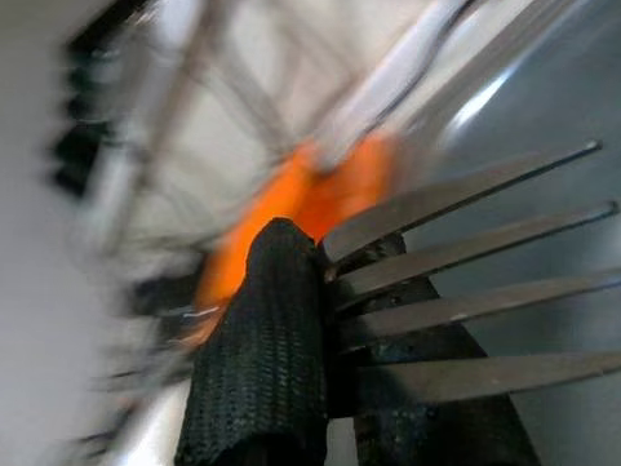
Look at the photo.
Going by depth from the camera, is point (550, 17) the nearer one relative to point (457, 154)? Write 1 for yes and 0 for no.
1
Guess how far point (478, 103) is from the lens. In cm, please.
Approximately 33.8 cm
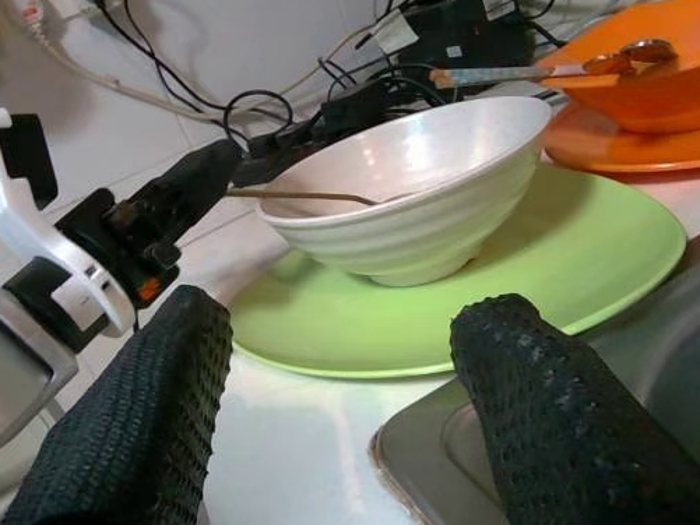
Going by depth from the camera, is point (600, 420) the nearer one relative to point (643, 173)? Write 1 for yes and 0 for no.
1
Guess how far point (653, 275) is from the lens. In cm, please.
Approximately 22.1 cm
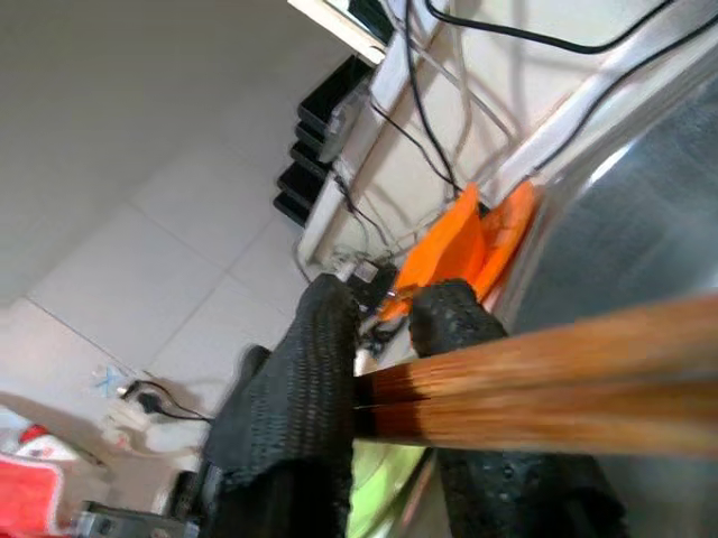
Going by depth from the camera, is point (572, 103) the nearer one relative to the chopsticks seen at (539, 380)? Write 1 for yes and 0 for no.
0
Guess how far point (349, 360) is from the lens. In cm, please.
Approximately 7.5 cm
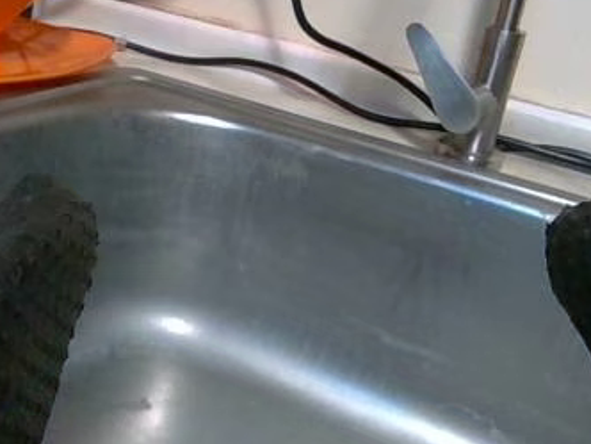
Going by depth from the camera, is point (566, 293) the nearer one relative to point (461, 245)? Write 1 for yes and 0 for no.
1
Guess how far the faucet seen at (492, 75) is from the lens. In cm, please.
Approximately 44.0 cm
